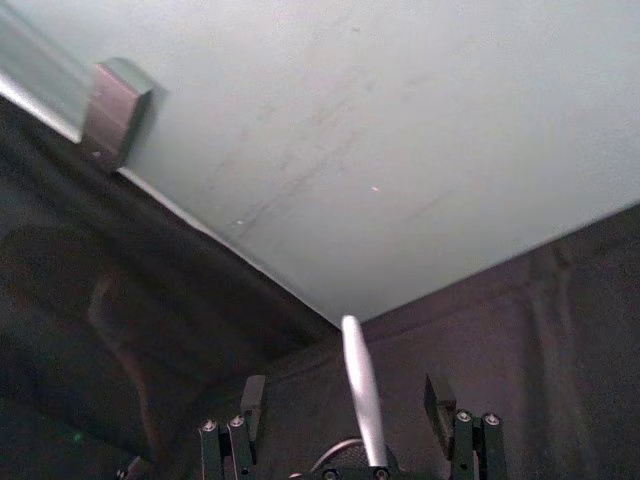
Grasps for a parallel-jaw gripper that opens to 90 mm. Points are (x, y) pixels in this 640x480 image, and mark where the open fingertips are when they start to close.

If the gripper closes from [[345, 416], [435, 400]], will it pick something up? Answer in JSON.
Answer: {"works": true}

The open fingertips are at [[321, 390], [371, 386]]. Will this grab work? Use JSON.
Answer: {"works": false, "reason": "misses"}

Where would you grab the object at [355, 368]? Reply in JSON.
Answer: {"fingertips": [[350, 411], [429, 399]]}

